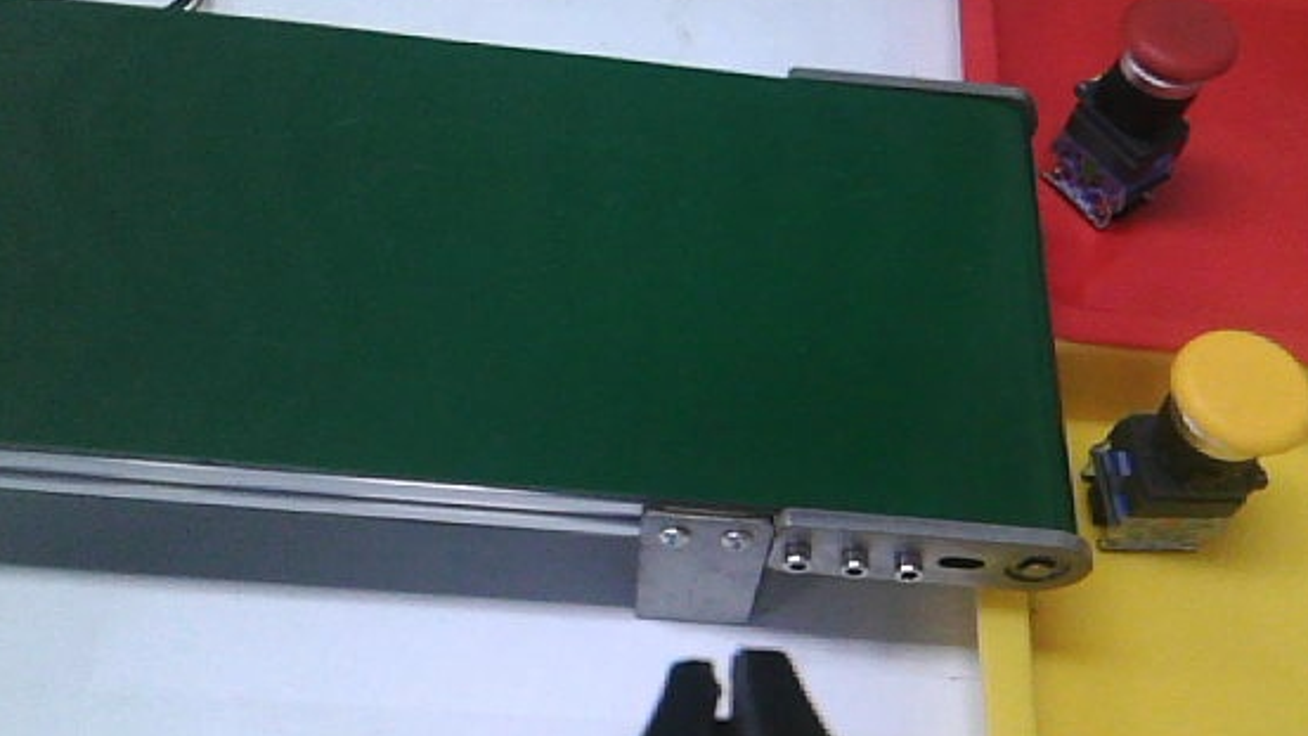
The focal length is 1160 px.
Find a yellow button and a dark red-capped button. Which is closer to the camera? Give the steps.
Yellow button: at (1242, 391), depth ≈ 30.6 cm
Dark red-capped button: at (1179, 36), depth ≈ 37.3 cm
Depths: 30.6 < 37.3
Closer: yellow button
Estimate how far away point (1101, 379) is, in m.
0.377
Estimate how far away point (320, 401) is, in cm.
28.6
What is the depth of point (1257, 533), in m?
0.372
